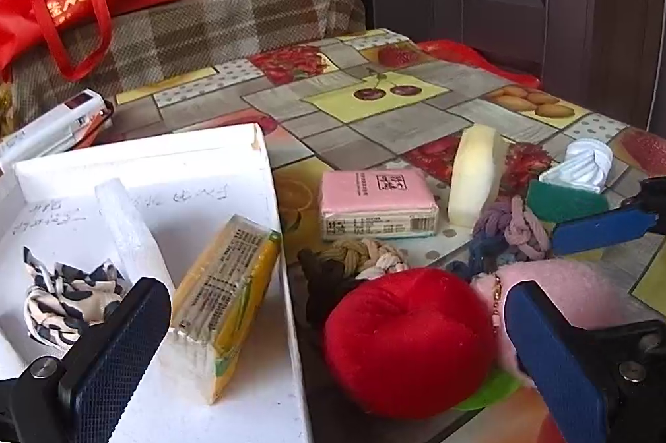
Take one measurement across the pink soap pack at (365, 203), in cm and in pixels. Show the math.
Real span: about 7.2 cm
Opposite edges: (320, 205), (436, 201)
Apparent span = sqrt((436 - 320)^2 + (205 - 201)^2) = 116 px
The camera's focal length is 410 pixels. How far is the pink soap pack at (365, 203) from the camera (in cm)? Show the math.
Distance from the camera = focal length * real span / apparent span = 410 * 7.2 / 116 = 25.4 cm
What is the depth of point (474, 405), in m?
0.144
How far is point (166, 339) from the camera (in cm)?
13.0
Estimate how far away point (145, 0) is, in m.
0.642
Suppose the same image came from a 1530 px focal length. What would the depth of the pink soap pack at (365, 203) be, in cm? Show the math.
Distance from the camera = focal length * real span / apparent span = 1530 * 7.2 / 116 = 95.0 cm
